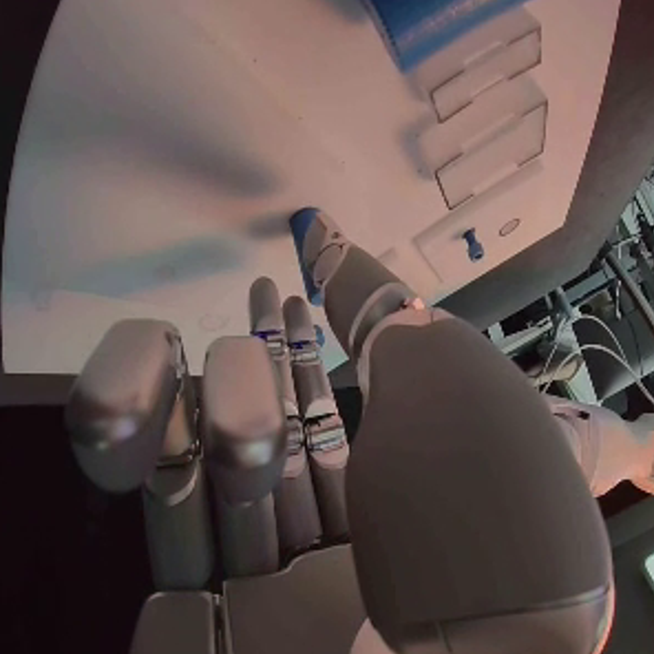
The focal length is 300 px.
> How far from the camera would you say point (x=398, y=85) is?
Approx. 11.2 cm
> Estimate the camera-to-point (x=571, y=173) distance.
Approx. 19.3 cm
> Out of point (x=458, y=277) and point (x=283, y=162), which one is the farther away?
Point (x=458, y=277)
